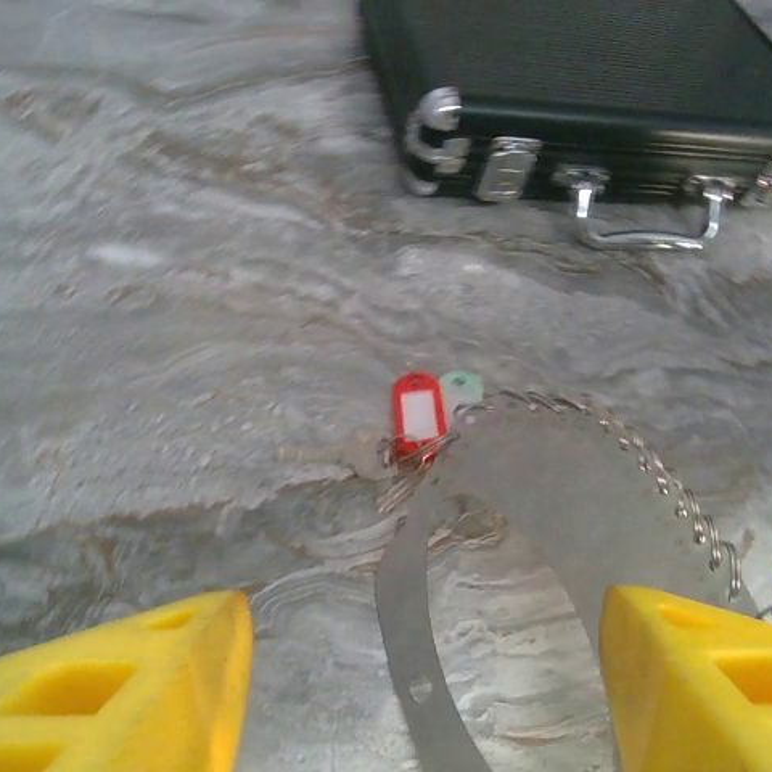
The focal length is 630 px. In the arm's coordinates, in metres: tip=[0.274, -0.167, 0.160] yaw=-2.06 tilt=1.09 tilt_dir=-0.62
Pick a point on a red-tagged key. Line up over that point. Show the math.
Red-tagged key: at (418, 414)
Spot straight below the gripper: (317, 743)
Offset right in the picture ≈ 0.033 m
Offset up in the picture ≈ 0.132 m
Picture right, in the arm's axes = (cos(yaw), sin(yaw)) = (cos(-2.06), sin(-2.06)) = (-0.470, -0.883)
Picture up, in the arm's axes = (-sin(yaw), cos(yaw)) = (0.883, -0.470)
Move = offset right · picture right + offset up · picture up = 0.033 · (-0.470, -0.883) + 0.132 · (0.883, -0.470) = (0.101, -0.091) m
New position = tip + move = (0.274, -0.167) + (0.101, -0.091) = (0.375, -0.258) m
Distance to move = √(0.101² + (-0.091)²) = 0.136 m
Already lined up (within 0.02 m)? 0.136 ≥ 0.02, so no
